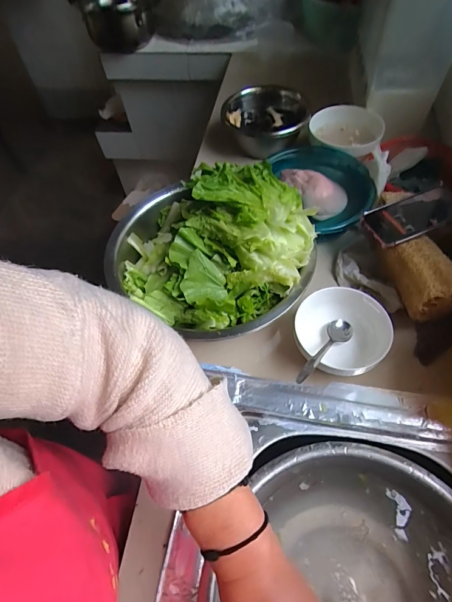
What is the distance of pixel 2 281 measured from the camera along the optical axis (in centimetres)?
19.7

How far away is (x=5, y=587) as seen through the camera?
16.7 cm

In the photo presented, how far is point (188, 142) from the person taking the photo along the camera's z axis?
1608mm

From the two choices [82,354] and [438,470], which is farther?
[438,470]

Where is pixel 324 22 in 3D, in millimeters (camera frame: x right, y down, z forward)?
(304, -864, 1094)

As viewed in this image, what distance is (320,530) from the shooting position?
46.6 cm

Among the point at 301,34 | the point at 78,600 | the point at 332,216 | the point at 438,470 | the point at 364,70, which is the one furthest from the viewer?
the point at 301,34

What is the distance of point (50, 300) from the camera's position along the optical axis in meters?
0.215

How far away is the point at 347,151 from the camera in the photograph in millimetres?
727

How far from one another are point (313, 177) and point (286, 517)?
0.568m

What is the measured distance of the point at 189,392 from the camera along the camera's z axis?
0.909ft

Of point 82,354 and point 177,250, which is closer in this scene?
point 82,354

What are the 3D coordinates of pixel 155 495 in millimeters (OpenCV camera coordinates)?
(-58, 159, 288)

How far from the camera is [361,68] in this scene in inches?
34.91

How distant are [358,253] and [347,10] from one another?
0.917m

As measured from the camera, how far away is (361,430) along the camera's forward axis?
0.481 m

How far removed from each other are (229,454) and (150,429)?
6.8 centimetres

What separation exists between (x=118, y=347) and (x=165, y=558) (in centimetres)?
32.7

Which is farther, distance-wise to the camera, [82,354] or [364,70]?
[364,70]

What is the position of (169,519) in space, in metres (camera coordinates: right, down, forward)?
(-0.069, 0.269, 0.434)

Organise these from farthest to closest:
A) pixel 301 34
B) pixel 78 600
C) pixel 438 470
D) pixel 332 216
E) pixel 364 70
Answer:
pixel 301 34 → pixel 364 70 → pixel 332 216 → pixel 438 470 → pixel 78 600

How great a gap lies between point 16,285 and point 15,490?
0.368ft

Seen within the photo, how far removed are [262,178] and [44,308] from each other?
44.3 cm
